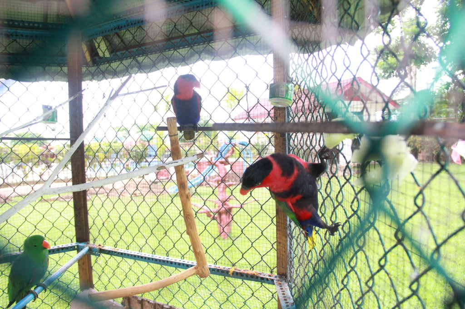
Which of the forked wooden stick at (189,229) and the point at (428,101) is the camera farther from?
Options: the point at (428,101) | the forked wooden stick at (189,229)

the forked wooden stick at (189,229)

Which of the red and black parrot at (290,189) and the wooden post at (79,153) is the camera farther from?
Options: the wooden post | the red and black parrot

the wooden post

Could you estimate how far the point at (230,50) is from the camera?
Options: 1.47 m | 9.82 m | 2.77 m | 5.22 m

1.47 m

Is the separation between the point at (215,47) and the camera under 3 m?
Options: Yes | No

Yes

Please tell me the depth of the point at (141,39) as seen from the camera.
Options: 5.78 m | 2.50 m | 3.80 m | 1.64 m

1.64 m

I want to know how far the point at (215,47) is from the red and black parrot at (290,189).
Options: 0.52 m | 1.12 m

1.12 m

